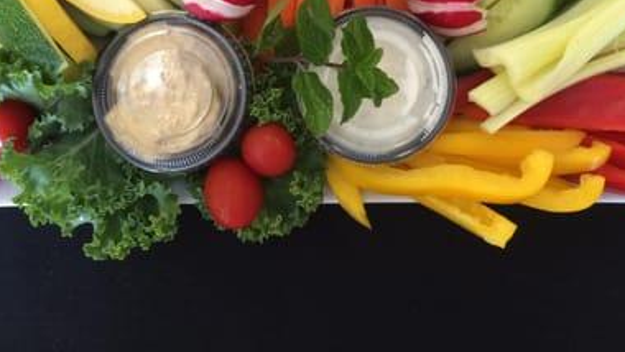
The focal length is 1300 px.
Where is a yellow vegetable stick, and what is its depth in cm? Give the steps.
Location: (454, 180)
Opposite edges: (331, 162), (546, 180)
Size in pixels = sqrt((546 - 331)^2 + (180 - 162)^2) = 216 px
Real size: about 9.5 cm
Distance = focal length * real size / size in pixels = 1300 * 9.5 / 216 = 57.2 cm
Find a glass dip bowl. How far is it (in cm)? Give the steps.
Location: (171, 92)
Opposite edges: (112, 147), (232, 38)
Size in pixels = sqrt((232 - 112)^2 + (147 - 38)^2) = 162 px
Real size: about 7.0 cm
Distance = focal length * real size / size in pixels = 1300 * 7.0 / 162 = 56.2 cm
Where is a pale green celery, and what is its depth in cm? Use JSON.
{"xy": [609, 66], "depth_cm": 58.3}
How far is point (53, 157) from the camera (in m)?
0.574
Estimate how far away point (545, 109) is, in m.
0.591
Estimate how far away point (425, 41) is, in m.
0.576
